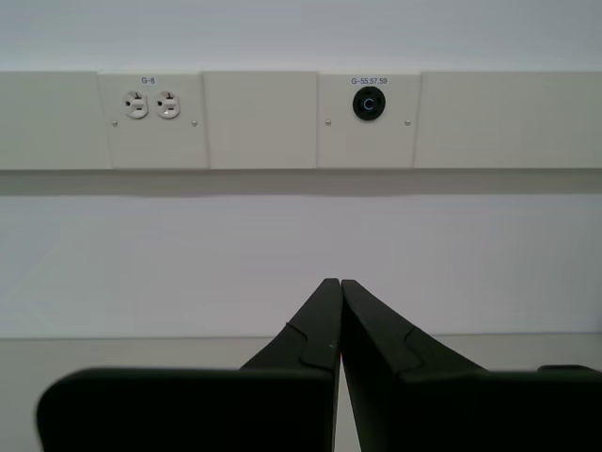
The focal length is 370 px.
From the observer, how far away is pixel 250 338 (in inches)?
23.79

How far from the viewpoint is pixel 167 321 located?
59.3 cm

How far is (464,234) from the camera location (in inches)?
21.59

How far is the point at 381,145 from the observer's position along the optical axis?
1.467 ft

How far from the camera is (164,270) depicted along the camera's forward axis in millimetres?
557

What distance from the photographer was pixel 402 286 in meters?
0.580

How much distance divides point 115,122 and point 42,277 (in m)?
0.296

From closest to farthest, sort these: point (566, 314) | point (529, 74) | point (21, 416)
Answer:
point (529, 74)
point (21, 416)
point (566, 314)

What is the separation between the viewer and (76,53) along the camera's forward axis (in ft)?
1.414

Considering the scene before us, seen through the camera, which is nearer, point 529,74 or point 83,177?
point 529,74

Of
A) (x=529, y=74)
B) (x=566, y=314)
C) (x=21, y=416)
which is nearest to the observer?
(x=529, y=74)

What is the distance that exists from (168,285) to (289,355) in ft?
1.810

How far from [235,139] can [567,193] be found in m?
0.477

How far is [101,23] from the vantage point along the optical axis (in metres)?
0.422

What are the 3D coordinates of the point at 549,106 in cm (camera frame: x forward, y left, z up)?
(43.4, -29.0, 14.6)

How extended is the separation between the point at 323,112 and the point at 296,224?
171 millimetres

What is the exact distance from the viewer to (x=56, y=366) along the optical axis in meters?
0.544

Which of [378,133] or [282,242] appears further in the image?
[282,242]

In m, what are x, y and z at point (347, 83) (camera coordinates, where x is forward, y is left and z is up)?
(0.416, -0.046, 0.165)

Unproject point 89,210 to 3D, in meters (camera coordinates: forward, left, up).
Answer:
(0.517, 0.307, 0.026)

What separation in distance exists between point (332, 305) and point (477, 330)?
61.9cm

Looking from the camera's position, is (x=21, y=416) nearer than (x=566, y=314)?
Yes

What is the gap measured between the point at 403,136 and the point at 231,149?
0.681 feet
